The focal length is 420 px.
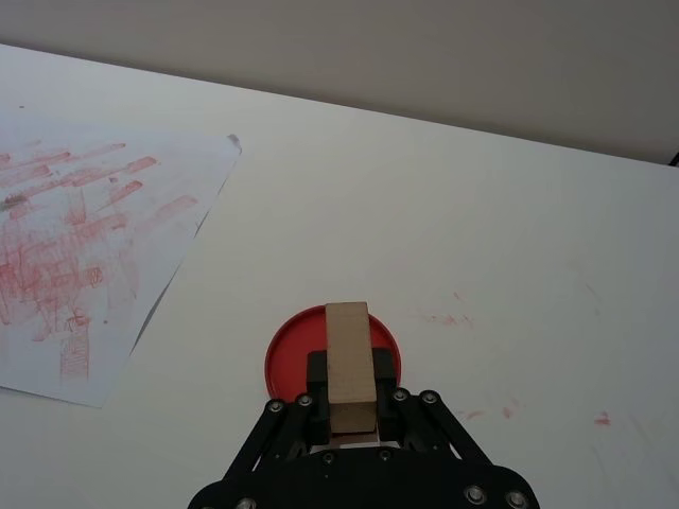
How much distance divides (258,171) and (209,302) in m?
0.114

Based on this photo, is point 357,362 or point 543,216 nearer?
point 357,362

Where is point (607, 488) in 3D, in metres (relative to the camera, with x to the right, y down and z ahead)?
(0.112, 0.097, 0.172)

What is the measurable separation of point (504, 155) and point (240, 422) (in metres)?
0.256

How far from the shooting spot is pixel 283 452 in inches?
4.86

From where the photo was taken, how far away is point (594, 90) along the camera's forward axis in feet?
0.944

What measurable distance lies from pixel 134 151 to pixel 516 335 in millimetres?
292

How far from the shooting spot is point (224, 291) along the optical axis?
0.236 m

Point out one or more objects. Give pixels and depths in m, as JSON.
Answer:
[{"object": "stamp", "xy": [350, 337], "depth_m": 0.164}]

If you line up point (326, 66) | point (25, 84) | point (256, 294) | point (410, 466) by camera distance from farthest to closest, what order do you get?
1. point (25, 84)
2. point (326, 66)
3. point (256, 294)
4. point (410, 466)

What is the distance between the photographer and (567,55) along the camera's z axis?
277 mm

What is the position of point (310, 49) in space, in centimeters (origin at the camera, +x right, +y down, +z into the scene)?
(-2.2, -16.5, 33.3)

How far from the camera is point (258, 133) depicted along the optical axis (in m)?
0.330

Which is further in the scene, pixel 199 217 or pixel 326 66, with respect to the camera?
pixel 326 66

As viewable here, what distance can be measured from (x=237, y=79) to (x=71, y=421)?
0.304 m

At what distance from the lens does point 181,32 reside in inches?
14.11

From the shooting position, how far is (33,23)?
15.71 inches

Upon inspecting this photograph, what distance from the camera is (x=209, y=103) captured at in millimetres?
355
